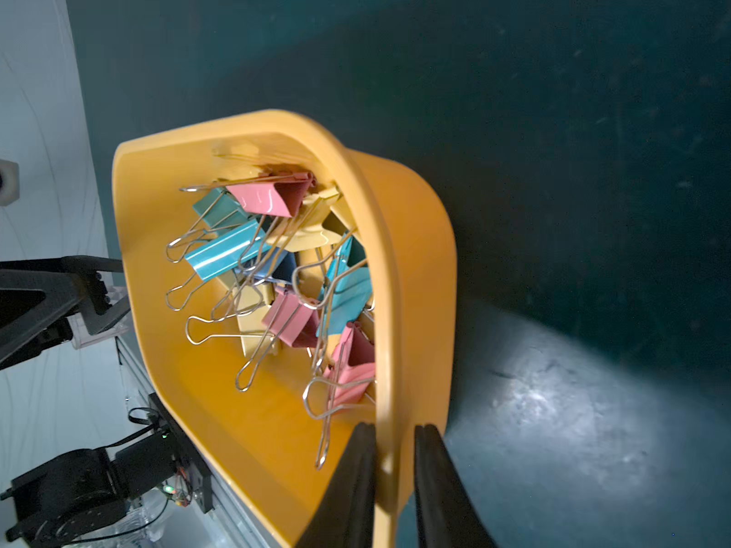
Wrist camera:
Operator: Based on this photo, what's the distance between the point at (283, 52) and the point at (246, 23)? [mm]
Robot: about 45 millimeters
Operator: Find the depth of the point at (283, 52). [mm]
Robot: about 187 millimeters
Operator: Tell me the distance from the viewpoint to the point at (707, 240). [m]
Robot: about 0.081 meters
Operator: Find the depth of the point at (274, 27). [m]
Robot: about 0.189 meters
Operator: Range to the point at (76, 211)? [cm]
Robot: about 55.7 centimeters
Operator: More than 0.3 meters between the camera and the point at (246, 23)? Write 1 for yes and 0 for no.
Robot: 0
